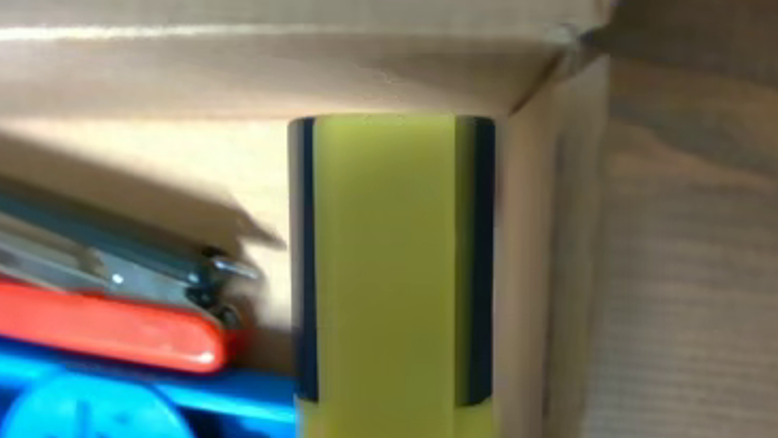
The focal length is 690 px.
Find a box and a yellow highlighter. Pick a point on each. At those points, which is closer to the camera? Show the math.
Box: pixel (96, 56), depth ≈ 9.8 cm
Yellow highlighter: pixel (394, 173), depth ≈ 7.7 cm
Comparison: 7.7 < 9.8
Answer: yellow highlighter
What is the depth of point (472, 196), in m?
0.078
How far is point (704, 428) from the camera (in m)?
0.188
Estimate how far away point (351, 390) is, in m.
0.079
